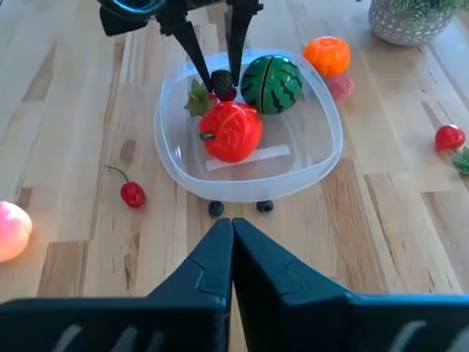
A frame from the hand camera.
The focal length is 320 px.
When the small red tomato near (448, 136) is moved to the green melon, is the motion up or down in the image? up
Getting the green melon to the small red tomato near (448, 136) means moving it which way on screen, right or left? right
